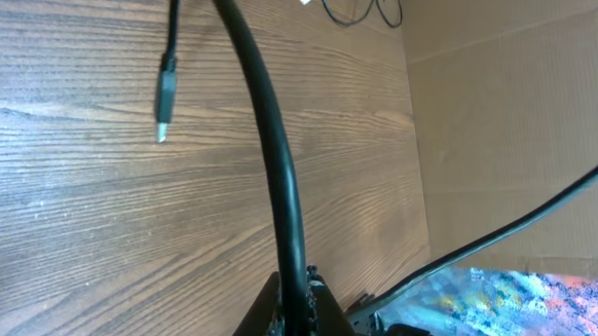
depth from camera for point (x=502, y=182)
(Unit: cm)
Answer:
Roughly 84.9 centimeters.
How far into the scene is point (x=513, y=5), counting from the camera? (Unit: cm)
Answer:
I'd say 79.4 centimeters.
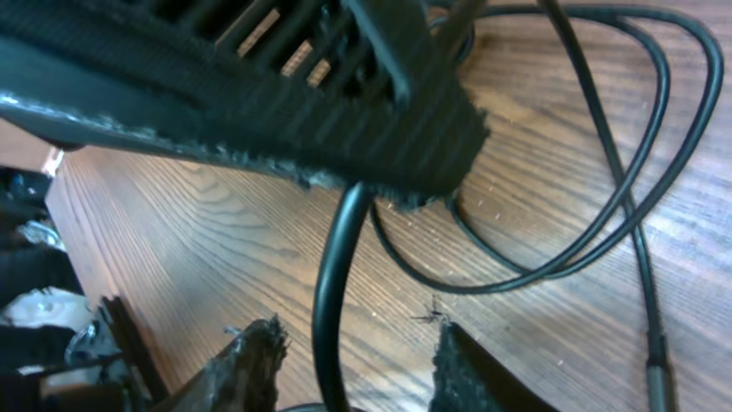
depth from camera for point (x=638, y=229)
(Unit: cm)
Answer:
Roughly 17.1 centimeters.
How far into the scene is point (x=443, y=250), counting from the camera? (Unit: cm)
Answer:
I'd say 22.7 centimeters.
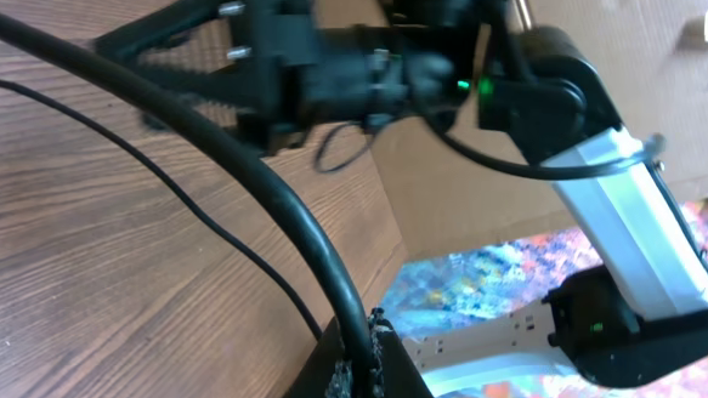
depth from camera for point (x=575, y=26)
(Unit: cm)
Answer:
Roughly 78.7 centimeters.
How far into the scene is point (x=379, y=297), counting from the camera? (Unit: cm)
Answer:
I'd say 84.4 centimeters.
